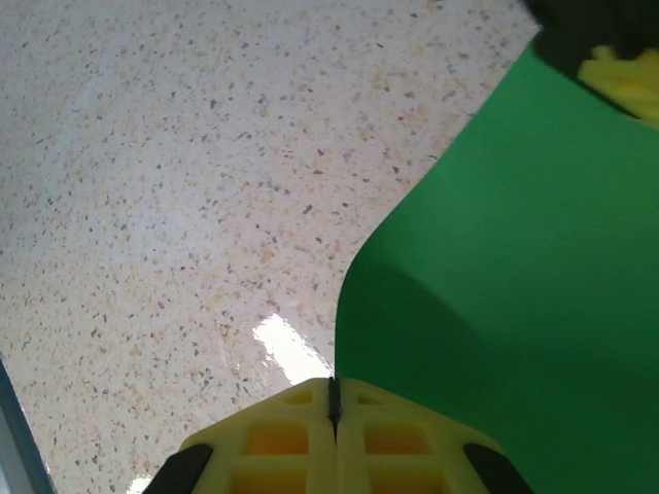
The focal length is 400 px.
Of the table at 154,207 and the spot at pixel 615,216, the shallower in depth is the spot at pixel 615,216.
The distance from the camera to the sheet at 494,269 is 114 mm.
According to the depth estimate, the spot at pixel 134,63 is 211 mm from the camera.
